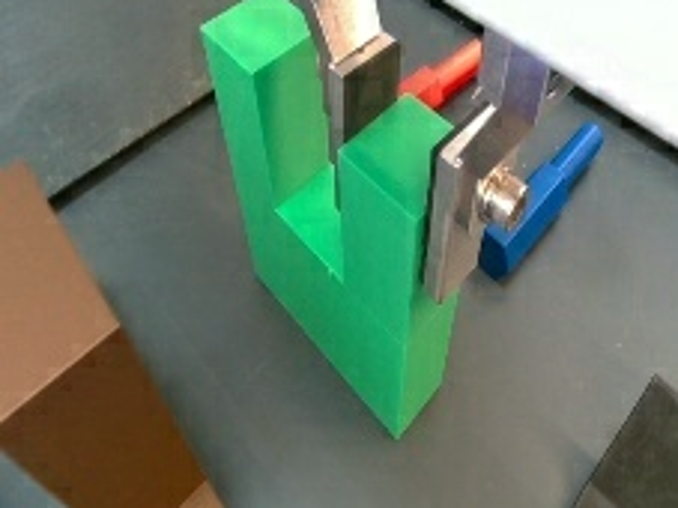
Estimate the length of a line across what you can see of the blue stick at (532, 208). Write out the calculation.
True size ≈ 10.0 cm
Edges: (483, 271), (597, 128)
Size in the image = √((597 - 483)² + (271 - 128)²) = 183 px
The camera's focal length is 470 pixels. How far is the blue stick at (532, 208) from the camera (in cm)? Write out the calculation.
Depth = focal length · true size / size in the image = 470 · 10.0 / 183 = 25.7 cm
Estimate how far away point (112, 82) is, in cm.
26.5
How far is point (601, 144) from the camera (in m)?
0.271
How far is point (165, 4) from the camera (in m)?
0.278
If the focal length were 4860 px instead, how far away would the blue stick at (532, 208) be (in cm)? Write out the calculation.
Depth = focal length · true size / size in the image = 4860 · 10.0 / 183 = 265.6 cm
